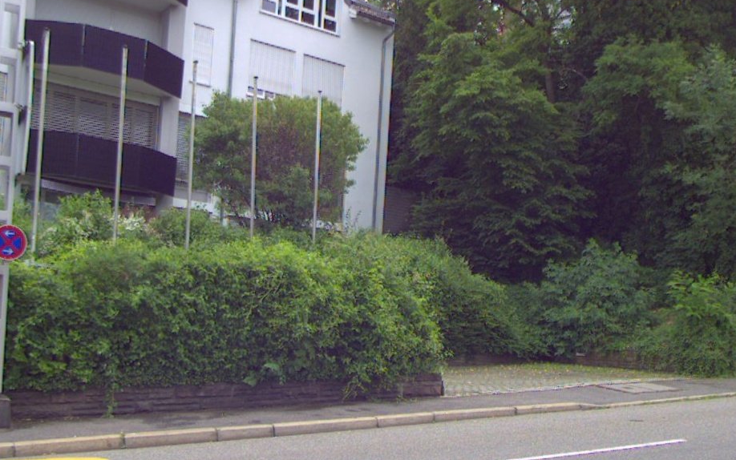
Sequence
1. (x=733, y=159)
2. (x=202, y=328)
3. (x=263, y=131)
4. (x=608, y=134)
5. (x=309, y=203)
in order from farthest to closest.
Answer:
(x=608, y=134), (x=733, y=159), (x=263, y=131), (x=309, y=203), (x=202, y=328)

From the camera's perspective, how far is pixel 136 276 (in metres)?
10.8

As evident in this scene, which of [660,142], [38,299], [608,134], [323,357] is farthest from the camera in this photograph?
[608,134]

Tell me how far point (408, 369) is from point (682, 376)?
6928mm

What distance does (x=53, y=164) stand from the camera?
68.7ft

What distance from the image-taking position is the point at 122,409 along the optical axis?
10.3 metres

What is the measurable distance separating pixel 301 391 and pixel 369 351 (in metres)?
1.24

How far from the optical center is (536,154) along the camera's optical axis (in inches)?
1048

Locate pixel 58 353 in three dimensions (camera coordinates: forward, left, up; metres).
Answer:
(10.25, 4.17, -1.60)

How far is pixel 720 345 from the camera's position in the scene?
18714 millimetres

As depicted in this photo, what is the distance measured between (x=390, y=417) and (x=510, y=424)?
1650 mm

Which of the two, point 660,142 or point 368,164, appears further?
point 368,164

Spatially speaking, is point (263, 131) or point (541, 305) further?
point (541, 305)

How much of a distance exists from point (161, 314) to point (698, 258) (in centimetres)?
1837

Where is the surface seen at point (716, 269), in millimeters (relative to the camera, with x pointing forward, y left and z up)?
(23660, -9970, -1155)

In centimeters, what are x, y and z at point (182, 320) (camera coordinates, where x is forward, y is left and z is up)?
(1087, 262, -121)

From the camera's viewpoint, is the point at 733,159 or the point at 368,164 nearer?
the point at 733,159

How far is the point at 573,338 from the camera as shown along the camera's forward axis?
21.4 metres

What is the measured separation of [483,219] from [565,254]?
2.74 meters

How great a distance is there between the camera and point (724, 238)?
2412cm

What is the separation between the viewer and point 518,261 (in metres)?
26.2

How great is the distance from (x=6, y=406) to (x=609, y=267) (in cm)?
1626

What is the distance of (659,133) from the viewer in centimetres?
2441
